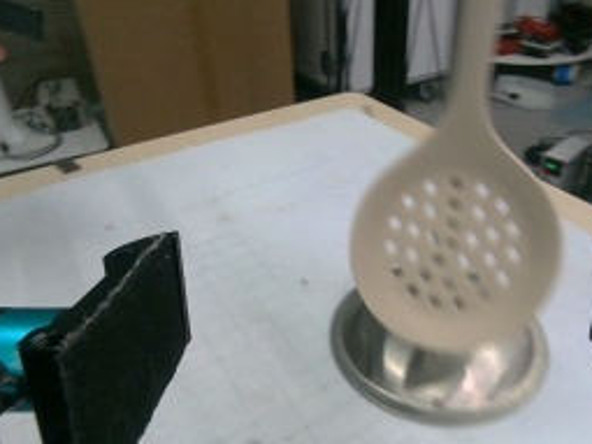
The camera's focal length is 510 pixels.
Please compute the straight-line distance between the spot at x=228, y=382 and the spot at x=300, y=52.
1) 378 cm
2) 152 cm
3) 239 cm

3) 239 cm

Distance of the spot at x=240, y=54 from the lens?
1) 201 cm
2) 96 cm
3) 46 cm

1) 201 cm

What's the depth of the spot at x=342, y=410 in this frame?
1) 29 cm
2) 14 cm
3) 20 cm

1) 29 cm

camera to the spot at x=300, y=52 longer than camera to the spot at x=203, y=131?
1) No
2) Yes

2) Yes

